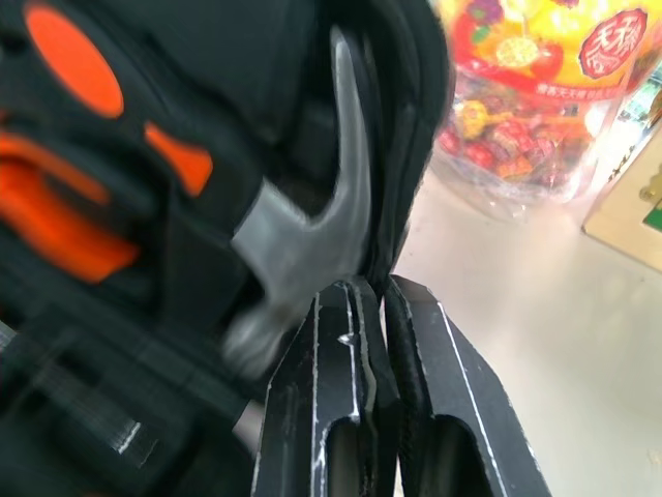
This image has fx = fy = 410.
### distance the point at (632,252) and the point at (564,86)
I need it in cm. Reply in plain English.
~10.5 cm

### which is deeper the point at (179,133) or the point at (632,252)
Reply in plain English.
The point at (632,252) is further away.

### Which object has the greater depth, the point at (365,65) or the point at (637,44)? Reply in plain English.
The point at (637,44) lies farther out.

### Quick check: how far is the point at (461,116) from the point at (179,133) in cm? Reply in plain English.
Just about 19.3 cm.

